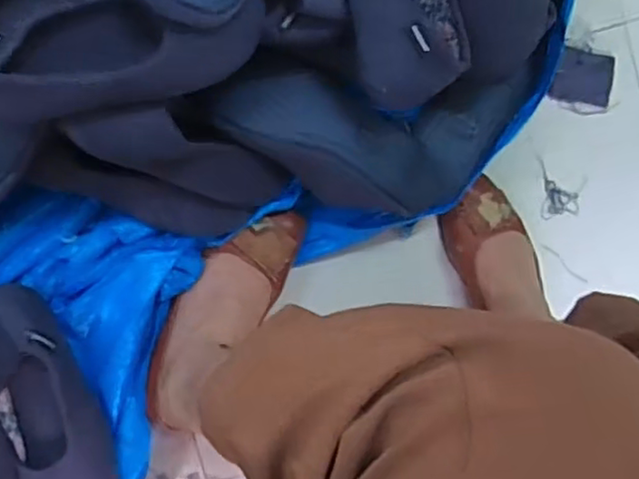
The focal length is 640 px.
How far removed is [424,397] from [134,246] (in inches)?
15.49

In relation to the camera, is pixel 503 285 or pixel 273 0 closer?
pixel 273 0

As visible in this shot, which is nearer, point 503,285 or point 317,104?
point 317,104

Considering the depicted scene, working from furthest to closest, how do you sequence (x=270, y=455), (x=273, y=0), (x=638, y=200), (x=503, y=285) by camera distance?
1. (x=638, y=200)
2. (x=503, y=285)
3. (x=273, y=0)
4. (x=270, y=455)

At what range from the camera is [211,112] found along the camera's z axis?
1.836 ft

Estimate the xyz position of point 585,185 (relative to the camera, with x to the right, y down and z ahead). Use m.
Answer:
(0.306, -0.065, 0.783)

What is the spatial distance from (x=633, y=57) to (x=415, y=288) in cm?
37.5

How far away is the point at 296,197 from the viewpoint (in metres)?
0.65

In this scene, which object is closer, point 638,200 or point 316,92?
point 316,92

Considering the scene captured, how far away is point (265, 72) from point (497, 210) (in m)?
0.30

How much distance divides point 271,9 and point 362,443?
0.35 meters

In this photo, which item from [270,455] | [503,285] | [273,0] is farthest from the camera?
[503,285]

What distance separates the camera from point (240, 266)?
2.067ft

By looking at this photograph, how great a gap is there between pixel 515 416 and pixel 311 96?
0.37 meters

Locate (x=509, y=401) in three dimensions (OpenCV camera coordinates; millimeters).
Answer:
(79, 68, 289)

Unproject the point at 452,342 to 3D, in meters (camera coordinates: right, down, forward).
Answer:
(0.061, 0.047, 0.313)

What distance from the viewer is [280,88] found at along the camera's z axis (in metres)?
0.57

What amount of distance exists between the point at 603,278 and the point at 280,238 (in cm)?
39.3

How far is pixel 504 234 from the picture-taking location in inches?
28.03

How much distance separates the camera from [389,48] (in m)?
0.54

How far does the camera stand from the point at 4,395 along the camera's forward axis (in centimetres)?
60.4

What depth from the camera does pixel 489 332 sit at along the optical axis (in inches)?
12.22

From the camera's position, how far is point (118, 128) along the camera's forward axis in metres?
0.47
